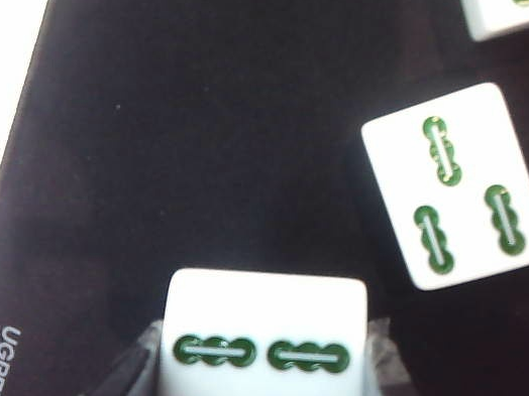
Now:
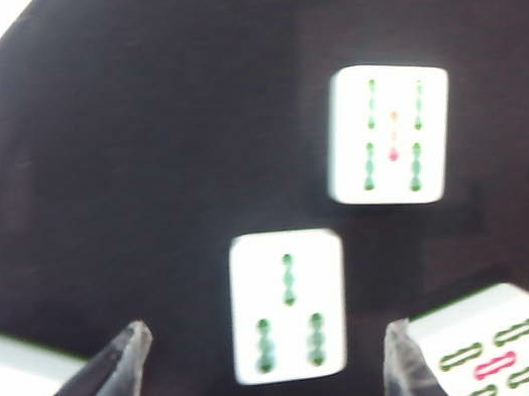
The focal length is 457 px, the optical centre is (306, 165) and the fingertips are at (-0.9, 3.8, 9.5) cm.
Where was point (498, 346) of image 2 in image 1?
out of view
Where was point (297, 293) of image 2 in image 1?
[460, 167]
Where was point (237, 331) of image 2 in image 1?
[395, 227]
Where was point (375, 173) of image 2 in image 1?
out of view
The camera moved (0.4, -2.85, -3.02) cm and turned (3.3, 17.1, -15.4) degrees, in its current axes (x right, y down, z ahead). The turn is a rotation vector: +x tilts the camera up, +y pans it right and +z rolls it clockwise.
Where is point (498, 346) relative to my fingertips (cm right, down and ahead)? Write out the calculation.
Same point in image 1: out of view, so can't triangulate
Estimated depth: about 15.3 cm
Right of the camera = (x - centre x) * depth / focal length = (498 - 306) * 15.3 / 457 = 6.4 cm
Down from the camera = (y - centre y) * depth / focal length = (346 - 165) * 15.3 / 457 = 6.1 cm
From the fingertips = (right, down, depth) - fingertips = (6.4, 6.1, 15.3) - (-0.9, 3.8, 9.5) = (7.3, 2.3, 5.8) cm
Between the fingers? no
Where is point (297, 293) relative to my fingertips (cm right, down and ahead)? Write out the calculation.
Same point in image 1: (460, 167)
Lens distortion: small
With the camera's turn undone = (460, 167) rotated by (-3.3, -17.1, 15.4) degrees = (311, 214)
Disparity in y = 214 - 293 = -79 px
Pixels from centre = 214 - 165 = 49 px
Depth = (focal length * move down - pixels from centre * move ahead) / disparity = (457 * (-2.85) - 49 * (-3.02)) / (-79) = (-1302.45 - (-147.98)) / (-79) = -1154.47 / (-79) = 14.6 cm
Right of the camera = (x - centre x) * depth / focal length = (297 - 306) * 14.6 / 457 = -0.3 cm
Down from the camera = (y - centre y) * depth / focal length = (293 - 165) * 14.6 / 457 = 4.1 cm
From the fingertips = (right, down, depth) - fingertips = (-0.3, 4.1, 14.6) - (-0.9, 3.8, 9.5) = (0.6, 0.3, 5.1) cm
Between the fingers? no
